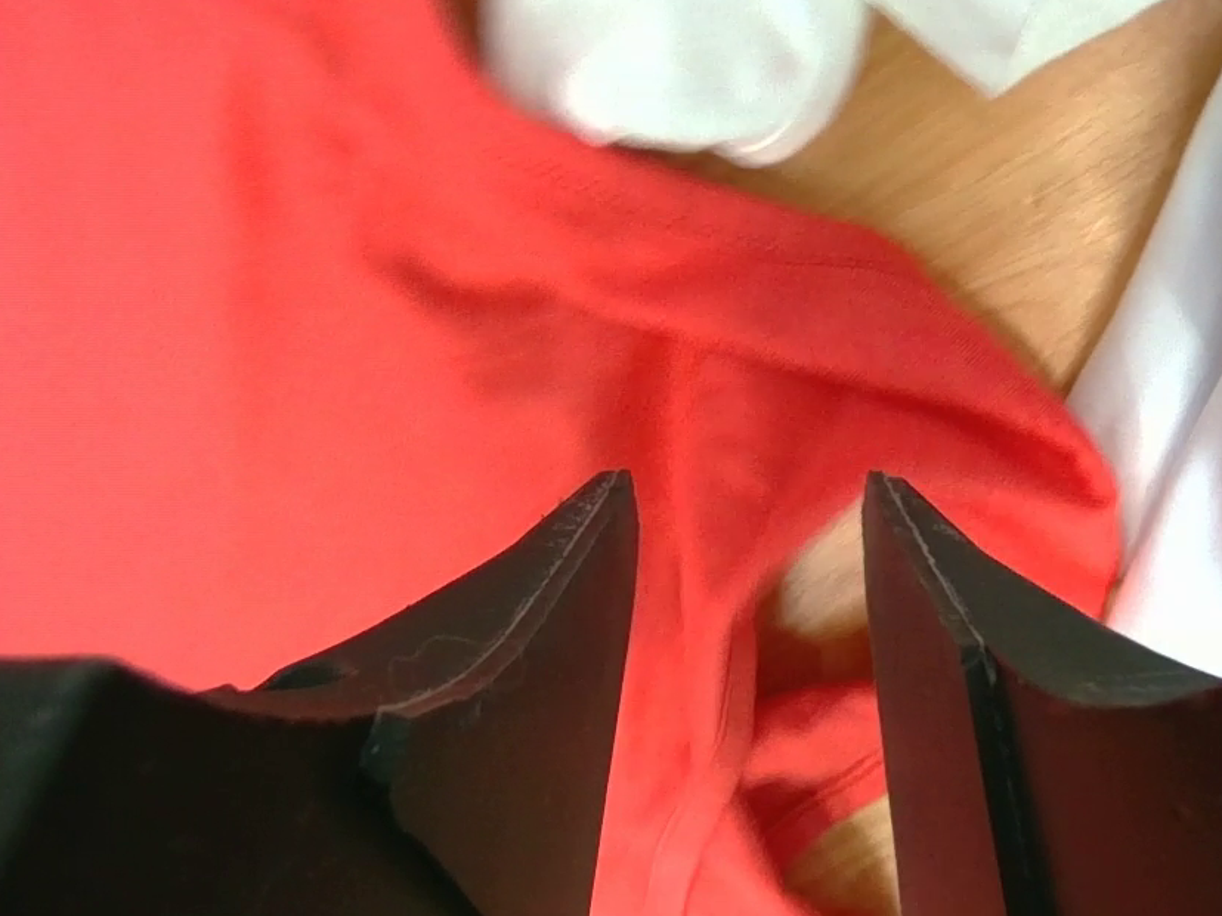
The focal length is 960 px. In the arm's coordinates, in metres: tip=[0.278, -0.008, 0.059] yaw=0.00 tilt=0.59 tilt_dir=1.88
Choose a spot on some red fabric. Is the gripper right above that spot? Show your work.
Red fabric: at (259, 313)
Going straight down, the gripper lands at: (784, 421)
Error right in the image ≈ -0.115 m
Error up in the image ≈ 0.016 m
Image right, in the arm's axes = (cos(yaw), sin(yaw)) = (cos(0.00), sin(0.00)) = (1.000, 0.000)
Image up, in the arm's axes = (-sin(yaw), cos(yaw)) = (0.000, 1.000)
Move = error right × image right + error up × image up = -0.115 × (1.000, 0.000) + 0.016 × (0.000, 1.000) = (-0.115, 0.016) m
Target = tip + move = (0.278, -0.008) + (-0.115, 0.016) = (0.163, 0.008) m
Length of the move = √((-0.115)² + 0.016²) = 0.116 m
Lined up (within 0.02 m)? 0.116 ≥ 0.02, so no
